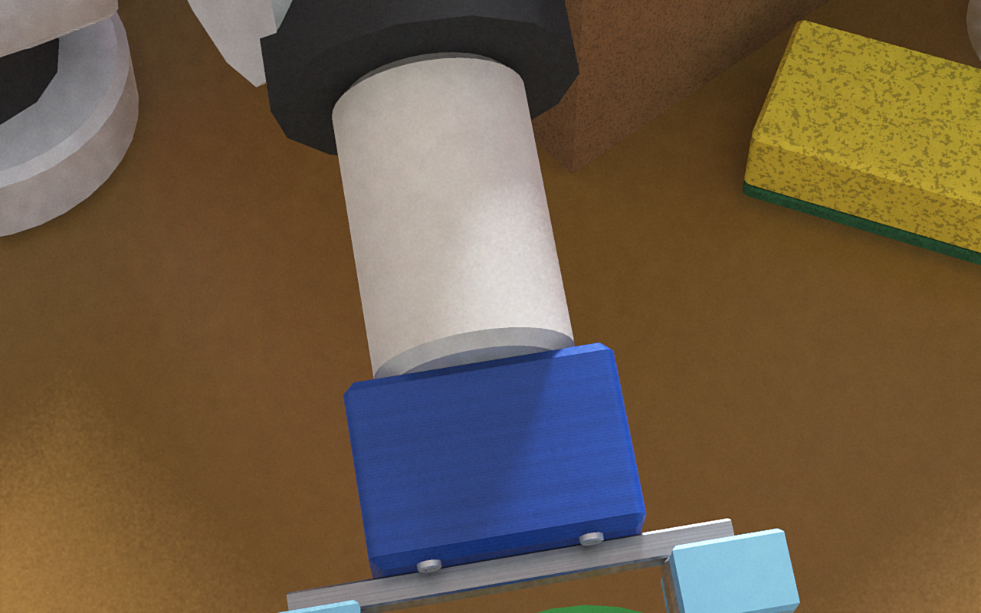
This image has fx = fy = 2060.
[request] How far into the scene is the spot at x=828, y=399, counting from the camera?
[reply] 72.6cm.
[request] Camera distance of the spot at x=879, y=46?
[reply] 77.7cm.
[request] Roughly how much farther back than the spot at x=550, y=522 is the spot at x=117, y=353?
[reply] 31.0cm.
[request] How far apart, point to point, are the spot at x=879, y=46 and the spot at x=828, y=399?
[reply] 14.3cm.
